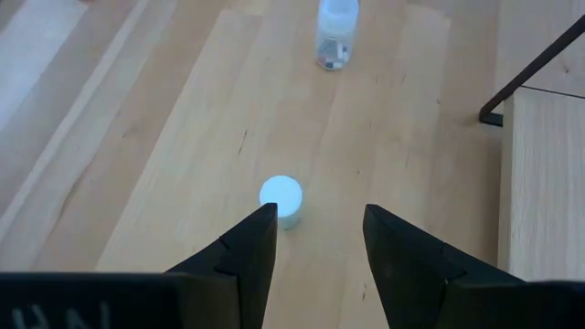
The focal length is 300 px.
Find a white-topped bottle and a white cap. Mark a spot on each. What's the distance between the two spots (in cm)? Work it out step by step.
White-topped bottle: at (335, 19), depth ≈ 23.2 cm
White cap: at (281, 191), depth ≈ 18.1 cm
Difference across the image ≈ 13.8 cm
Depth difference = 23.2 - 18.1 = 5.1 cm
Total distance = √(difference across the image² + depth difference²) = √(13.8² + 5.1²) = 14.7 cm
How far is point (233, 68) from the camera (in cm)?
28.8
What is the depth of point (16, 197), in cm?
25.0
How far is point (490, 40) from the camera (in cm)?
29.3
